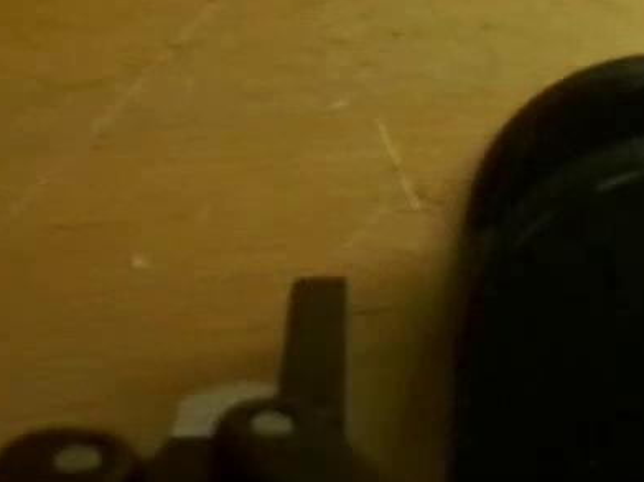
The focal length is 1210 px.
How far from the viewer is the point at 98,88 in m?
0.194

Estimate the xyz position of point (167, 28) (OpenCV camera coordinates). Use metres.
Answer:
(-0.024, -0.033, 0.189)

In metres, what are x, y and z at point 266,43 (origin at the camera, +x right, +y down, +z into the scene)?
(-0.009, -0.031, 0.188)

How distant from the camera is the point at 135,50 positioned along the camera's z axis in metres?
0.191

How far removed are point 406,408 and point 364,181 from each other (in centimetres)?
4.3

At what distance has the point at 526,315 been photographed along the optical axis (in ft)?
0.477

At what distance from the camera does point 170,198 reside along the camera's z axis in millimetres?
201

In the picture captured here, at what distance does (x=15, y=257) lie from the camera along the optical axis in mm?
209

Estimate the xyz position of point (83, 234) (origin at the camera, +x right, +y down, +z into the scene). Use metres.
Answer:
(-0.040, -0.001, 0.206)

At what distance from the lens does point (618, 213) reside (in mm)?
139

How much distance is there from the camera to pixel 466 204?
19.5 cm

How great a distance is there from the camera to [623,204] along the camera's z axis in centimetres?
13.8

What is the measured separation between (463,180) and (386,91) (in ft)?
0.063

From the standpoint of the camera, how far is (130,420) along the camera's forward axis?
0.722ft

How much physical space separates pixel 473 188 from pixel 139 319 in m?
0.063

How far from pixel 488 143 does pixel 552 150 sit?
0.044 feet
